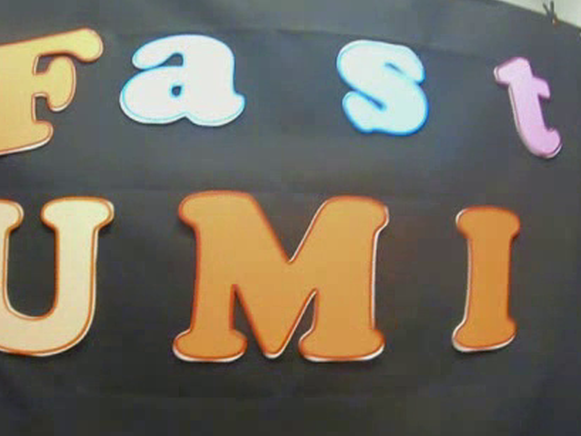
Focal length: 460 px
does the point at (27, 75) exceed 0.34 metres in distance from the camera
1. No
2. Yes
2
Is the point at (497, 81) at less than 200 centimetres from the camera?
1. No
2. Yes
2
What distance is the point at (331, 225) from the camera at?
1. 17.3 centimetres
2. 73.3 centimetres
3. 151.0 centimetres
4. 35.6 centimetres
2
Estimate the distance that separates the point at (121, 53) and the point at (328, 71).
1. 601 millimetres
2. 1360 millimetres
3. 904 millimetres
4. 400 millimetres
4
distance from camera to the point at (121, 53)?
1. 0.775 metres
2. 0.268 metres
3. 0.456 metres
1
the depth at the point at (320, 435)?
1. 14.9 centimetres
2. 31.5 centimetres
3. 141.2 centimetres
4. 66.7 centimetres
4
